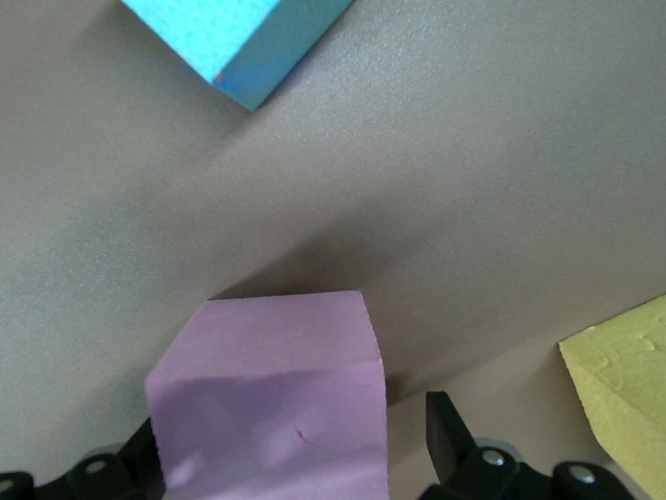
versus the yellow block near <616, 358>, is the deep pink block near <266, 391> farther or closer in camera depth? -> Closer.
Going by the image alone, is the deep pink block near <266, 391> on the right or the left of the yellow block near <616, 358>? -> Left.
